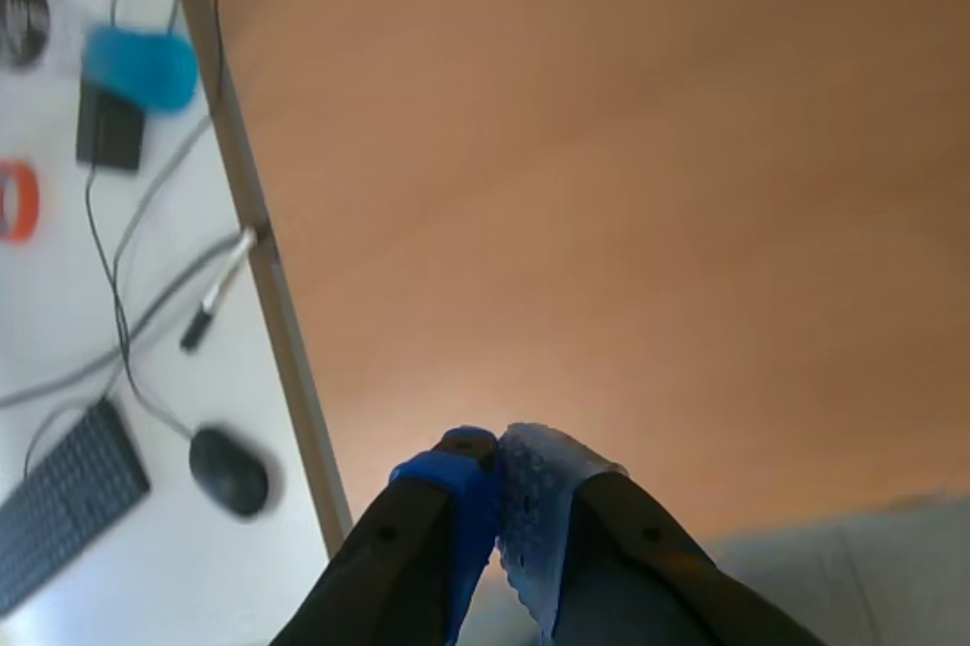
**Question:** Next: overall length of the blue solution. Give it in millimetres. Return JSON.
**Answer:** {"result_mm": 93}

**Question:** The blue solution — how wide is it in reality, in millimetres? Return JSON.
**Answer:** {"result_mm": 59}

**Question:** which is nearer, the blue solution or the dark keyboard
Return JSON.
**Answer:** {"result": "blue solution"}

